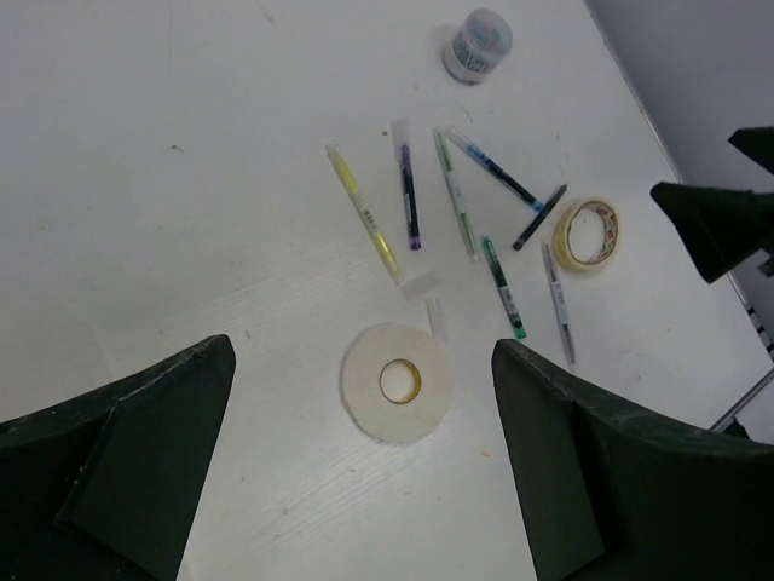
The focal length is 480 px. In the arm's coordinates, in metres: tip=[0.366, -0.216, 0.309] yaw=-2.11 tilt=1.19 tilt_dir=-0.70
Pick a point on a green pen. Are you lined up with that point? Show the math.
Green pen: at (466, 229)
Spot straight below the gripper: (251, 397)
Offset right in the image ≈ 0.210 m
Offset up in the image ≈ 0.181 m
Image right, in the arm's axes = (cos(yaw), sin(yaw)) = (cos(-2.11), sin(-2.11)) = (-0.513, -0.858)
Image up, in the arm's axes = (-sin(yaw), cos(yaw)) = (0.858, -0.513)
Move = offset right × image right + offset up × image up = 0.210 × (-0.513, -0.858) + 0.181 × (0.858, -0.513) = (0.048, -0.273) m
Goal = tip + move = (0.366, -0.216) + (0.048, -0.273) = (0.414, -0.489) m
Length of the move = √(0.048² + (-0.273)²) = 0.277 m
Lined up (within 0.02 m)? 0.277 ≥ 0.02, so no
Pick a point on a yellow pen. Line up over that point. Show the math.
Yellow pen: at (336, 160)
Spot straight below the gripper: (251, 397)
Offset right in the image ≈ 0.064 m
Offset up in the image ≈ 0.232 m
Image right, in the arm's axes = (cos(yaw), sin(yaw)) = (cos(-2.11), sin(-2.11)) = (-0.513, -0.858)
Image up, in the arm's axes = (-sin(yaw), cos(yaw)) = (0.858, -0.513)
Move = offset right × image right + offset up × image up = 0.064 × (-0.513, -0.858) + 0.232 × (0.858, -0.513) = (0.166, -0.174) m
Goal = tip + move = (0.366, -0.216) + (0.166, -0.174) = (0.532, -0.390) m
Length of the move = √(0.166² + (-0.174)²) = 0.240 m
Lined up to begin with (within 0.02 m)? 0.240 ≥ 0.02, so no
